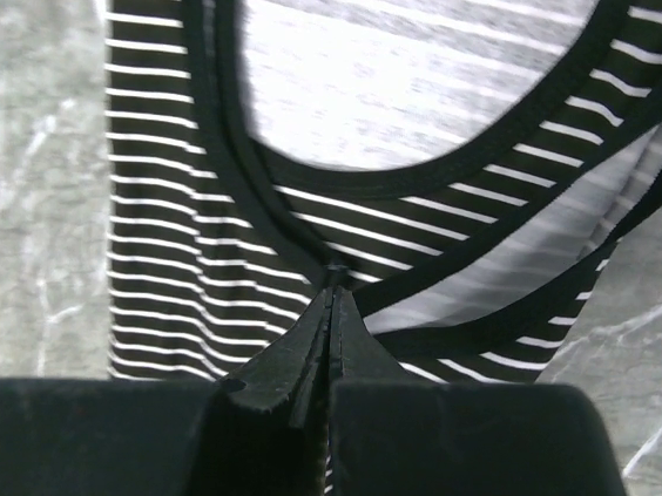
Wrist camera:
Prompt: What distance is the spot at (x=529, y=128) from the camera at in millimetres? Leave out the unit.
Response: 156

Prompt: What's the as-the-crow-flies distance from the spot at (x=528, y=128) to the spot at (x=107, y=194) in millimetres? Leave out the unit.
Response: 189

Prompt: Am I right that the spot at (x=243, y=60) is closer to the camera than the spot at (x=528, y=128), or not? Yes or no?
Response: no

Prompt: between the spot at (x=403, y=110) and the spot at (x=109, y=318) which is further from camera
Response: spot at (x=109, y=318)

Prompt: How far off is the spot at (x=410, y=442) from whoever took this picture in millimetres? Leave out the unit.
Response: 31

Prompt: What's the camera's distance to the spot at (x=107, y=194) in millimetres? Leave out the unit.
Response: 224

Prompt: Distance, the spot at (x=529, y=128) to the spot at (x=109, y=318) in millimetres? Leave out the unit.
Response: 221

